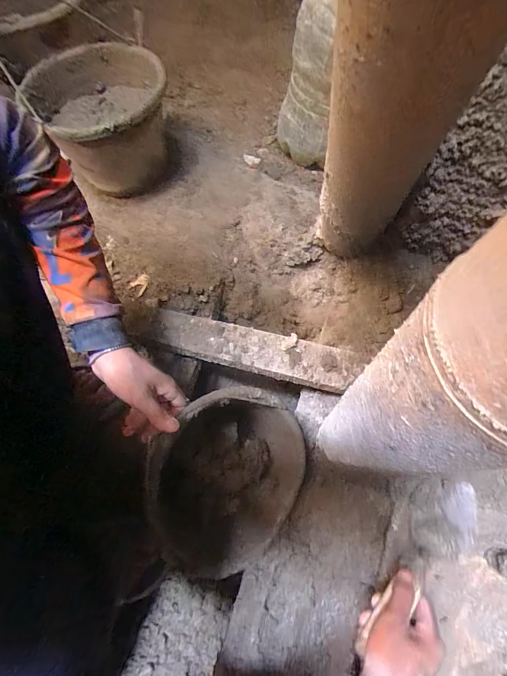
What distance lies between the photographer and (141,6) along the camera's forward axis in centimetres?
100.0

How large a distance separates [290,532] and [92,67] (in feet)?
2.94

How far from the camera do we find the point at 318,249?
1.957 feet

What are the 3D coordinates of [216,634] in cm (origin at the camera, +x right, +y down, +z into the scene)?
(-7.7, 61.5, 68.6)

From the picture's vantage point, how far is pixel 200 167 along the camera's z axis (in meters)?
0.67

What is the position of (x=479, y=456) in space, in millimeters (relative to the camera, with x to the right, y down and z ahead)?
(115, 60, 169)

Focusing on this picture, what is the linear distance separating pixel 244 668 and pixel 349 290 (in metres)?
0.59

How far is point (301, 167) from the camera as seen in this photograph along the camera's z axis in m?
0.69

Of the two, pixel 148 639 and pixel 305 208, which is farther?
pixel 148 639

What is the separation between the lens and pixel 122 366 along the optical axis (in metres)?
0.36

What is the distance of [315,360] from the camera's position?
48.3 centimetres

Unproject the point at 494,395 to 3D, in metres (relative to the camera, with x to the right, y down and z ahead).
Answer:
(0.090, 0.021, 0.124)

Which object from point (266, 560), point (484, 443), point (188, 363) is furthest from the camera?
point (188, 363)

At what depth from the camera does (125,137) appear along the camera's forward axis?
23.08 inches

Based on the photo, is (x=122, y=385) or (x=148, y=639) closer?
(x=122, y=385)

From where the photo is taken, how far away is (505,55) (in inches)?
12.20

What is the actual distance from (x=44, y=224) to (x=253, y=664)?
60.3 centimetres

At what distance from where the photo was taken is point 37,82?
1.968 feet

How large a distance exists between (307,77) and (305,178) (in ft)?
0.54

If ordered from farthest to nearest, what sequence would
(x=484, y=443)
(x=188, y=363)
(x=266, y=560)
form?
(x=188, y=363), (x=266, y=560), (x=484, y=443)

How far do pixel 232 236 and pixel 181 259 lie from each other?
105mm

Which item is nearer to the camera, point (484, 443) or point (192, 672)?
point (484, 443)

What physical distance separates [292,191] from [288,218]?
7.3cm
